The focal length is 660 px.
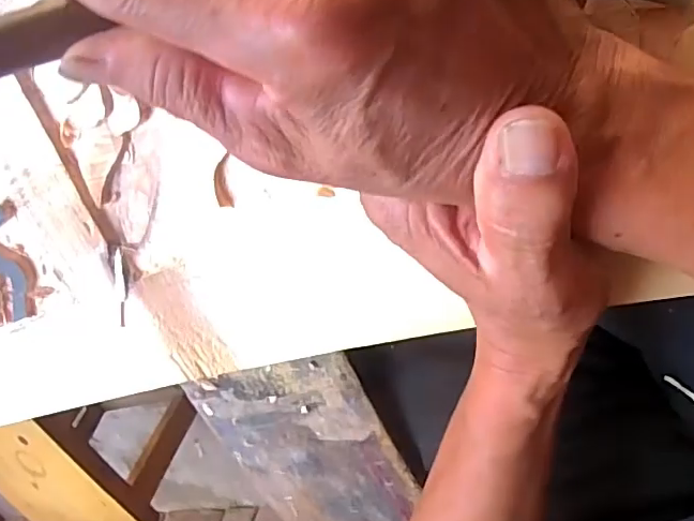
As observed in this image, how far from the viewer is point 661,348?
1.131 ft

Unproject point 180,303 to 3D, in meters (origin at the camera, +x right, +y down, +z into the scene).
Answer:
(-0.097, 0.021, 0.375)

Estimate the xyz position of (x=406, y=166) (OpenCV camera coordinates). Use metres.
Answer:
(0.013, -0.023, 0.156)

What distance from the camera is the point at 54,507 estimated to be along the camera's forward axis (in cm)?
111.8

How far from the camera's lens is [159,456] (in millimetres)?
1084

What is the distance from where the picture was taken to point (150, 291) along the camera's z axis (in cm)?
37.7

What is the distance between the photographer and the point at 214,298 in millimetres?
366

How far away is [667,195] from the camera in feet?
0.549

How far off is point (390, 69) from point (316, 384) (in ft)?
1.097

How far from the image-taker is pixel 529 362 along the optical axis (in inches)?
9.38

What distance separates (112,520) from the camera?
41.67 inches

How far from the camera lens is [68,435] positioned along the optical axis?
0.985 metres

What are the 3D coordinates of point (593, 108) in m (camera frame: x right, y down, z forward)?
(0.062, -0.042, 0.163)
